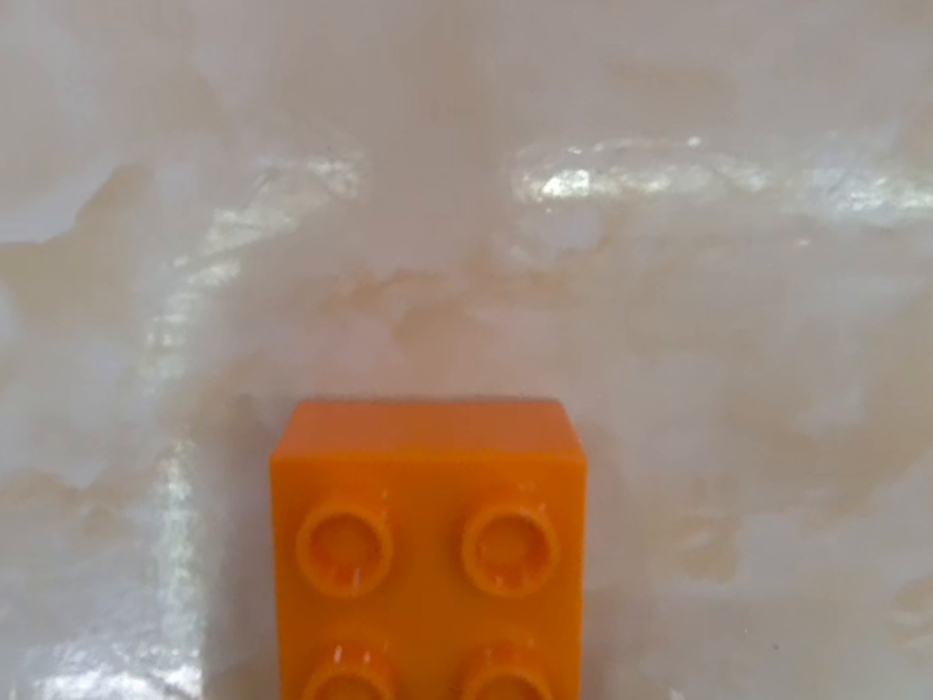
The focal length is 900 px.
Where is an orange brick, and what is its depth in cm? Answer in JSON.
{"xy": [425, 497], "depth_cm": 8.9}
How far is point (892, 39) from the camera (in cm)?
9.7
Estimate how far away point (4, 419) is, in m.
0.108
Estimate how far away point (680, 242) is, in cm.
10.2
